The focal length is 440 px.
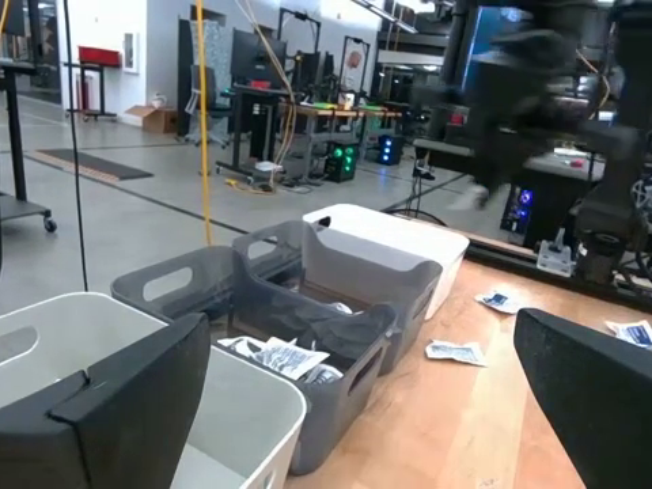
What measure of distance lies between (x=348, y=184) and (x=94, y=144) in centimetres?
260.4

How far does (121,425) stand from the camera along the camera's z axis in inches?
2.69

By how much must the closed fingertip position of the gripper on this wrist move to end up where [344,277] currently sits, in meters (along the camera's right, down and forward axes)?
(0.013, 0.020, 0.420)

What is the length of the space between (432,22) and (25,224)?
3865 millimetres

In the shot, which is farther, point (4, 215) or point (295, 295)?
point (4, 215)

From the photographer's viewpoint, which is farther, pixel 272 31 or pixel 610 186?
pixel 272 31

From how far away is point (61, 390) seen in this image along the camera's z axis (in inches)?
2.62

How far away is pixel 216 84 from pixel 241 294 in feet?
13.491

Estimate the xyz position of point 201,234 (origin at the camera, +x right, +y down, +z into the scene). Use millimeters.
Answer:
(-756, -62, 2663)

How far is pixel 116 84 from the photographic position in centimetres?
513.1

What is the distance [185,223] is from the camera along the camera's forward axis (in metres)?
2.801

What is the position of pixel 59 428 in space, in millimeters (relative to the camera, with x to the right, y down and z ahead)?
(-35, 24, 56)

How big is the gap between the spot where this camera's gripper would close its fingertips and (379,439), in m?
0.245

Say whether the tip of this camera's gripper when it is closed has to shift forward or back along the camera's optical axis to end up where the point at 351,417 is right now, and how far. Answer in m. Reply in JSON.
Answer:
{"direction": "forward", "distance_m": 0.205}

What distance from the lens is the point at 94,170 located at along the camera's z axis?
3595 millimetres

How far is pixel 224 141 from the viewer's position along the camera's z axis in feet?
16.138

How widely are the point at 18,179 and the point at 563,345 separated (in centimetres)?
306.7

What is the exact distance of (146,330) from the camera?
0.910 ft

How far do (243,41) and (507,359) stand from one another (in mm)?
4057

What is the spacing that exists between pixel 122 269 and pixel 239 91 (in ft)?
7.484

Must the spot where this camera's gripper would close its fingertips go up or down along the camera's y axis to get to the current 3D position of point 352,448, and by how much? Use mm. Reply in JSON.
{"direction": "down", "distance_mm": 123}

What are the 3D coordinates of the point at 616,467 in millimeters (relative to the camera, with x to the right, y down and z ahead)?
(50, 39, 76)

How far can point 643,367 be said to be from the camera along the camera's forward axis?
0.237 ft

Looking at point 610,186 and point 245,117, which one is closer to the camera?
point 610,186

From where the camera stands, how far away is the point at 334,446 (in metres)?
0.305

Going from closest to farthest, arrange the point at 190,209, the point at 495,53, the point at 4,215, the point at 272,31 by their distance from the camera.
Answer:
the point at 495,53 → the point at 4,215 → the point at 190,209 → the point at 272,31

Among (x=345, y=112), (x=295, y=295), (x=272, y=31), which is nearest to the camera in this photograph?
(x=295, y=295)
